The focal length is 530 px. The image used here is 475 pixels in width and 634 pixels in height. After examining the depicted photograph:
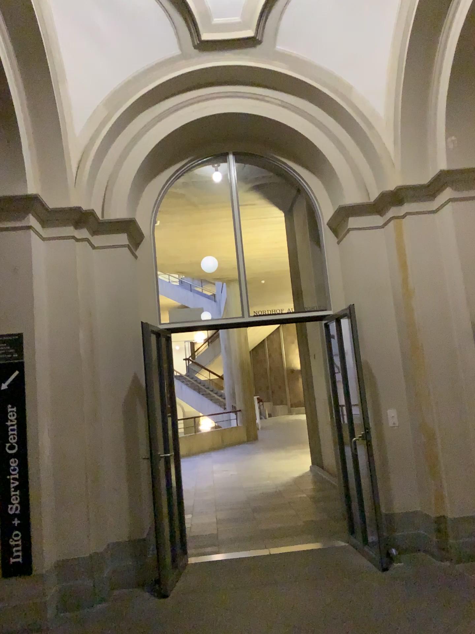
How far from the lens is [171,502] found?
14.8 feet

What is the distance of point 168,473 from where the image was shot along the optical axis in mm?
4543

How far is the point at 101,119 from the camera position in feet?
15.0

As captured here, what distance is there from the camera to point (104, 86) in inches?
178

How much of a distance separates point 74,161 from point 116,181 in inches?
15.4

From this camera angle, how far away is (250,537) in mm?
4965

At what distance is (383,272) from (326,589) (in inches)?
104

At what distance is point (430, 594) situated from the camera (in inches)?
141

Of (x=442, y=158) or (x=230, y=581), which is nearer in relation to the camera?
(x=230, y=581)

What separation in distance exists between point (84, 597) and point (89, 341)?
195cm

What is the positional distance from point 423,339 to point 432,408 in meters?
0.59

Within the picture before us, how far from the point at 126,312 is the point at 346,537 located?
2.87m

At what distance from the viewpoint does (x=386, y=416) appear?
15.5ft

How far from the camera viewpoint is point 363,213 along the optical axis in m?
4.85

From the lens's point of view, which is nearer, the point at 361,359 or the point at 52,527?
the point at 52,527

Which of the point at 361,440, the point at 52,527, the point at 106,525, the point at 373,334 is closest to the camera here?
the point at 52,527

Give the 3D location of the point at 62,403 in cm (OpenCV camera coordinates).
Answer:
(-138, 74, 417)

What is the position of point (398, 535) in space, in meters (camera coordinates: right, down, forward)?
(1.37, 1.90, 4.46)

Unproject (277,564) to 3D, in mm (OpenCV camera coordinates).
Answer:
(335, 2093, 4332)

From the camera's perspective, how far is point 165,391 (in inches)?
186

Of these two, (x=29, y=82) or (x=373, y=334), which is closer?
(x=29, y=82)

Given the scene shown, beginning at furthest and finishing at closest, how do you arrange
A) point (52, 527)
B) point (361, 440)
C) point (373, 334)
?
1. point (373, 334)
2. point (361, 440)
3. point (52, 527)

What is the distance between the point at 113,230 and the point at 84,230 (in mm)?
319
